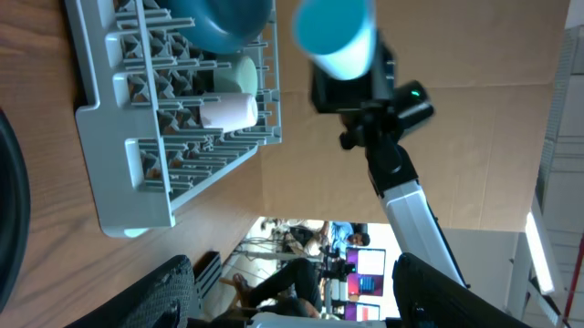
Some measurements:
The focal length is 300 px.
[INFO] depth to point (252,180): 0.882 m
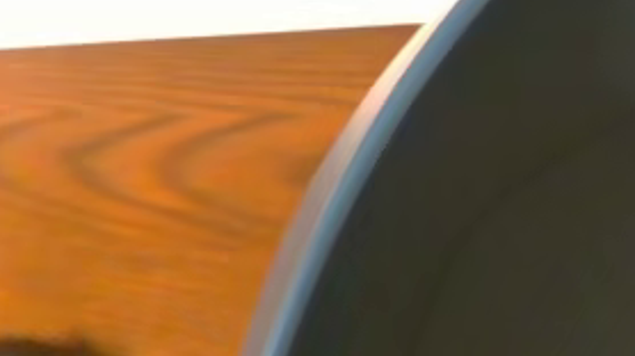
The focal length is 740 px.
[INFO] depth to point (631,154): 0.150 m
